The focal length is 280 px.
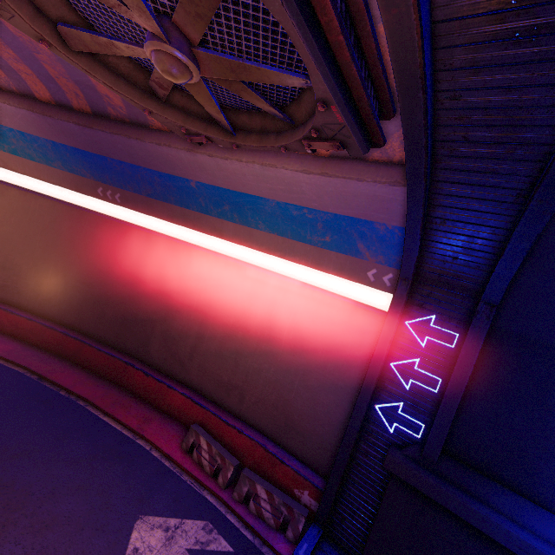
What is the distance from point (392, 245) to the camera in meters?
8.66

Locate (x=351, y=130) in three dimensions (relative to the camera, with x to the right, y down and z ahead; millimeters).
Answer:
(1267, -2512, 4742)

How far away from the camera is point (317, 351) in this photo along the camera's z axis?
34.8 feet

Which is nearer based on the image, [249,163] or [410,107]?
[410,107]

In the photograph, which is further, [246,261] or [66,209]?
[66,209]

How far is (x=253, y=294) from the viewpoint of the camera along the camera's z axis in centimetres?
1198

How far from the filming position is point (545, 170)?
4.35 meters

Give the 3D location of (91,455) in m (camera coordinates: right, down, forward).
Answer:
(-6.43, 6.16, 9.59)

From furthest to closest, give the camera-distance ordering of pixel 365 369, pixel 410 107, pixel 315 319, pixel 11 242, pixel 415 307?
pixel 11 242, pixel 315 319, pixel 365 369, pixel 415 307, pixel 410 107

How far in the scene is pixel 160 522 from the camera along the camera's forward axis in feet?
26.9

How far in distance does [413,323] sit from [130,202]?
530 inches

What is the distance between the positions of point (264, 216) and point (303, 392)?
275 inches

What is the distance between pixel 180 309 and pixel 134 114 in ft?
26.5

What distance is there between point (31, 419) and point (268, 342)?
9.17 m

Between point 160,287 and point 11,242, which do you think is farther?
point 11,242

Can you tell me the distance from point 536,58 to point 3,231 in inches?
848

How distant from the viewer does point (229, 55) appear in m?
4.25

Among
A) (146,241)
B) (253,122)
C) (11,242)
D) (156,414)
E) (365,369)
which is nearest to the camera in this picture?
(253,122)

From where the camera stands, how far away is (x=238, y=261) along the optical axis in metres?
12.5

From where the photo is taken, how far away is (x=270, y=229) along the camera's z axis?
1100cm

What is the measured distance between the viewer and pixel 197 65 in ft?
15.0

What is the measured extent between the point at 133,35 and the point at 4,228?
627 inches

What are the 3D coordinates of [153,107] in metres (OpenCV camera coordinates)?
(-3.04, -4.15, 6.79)
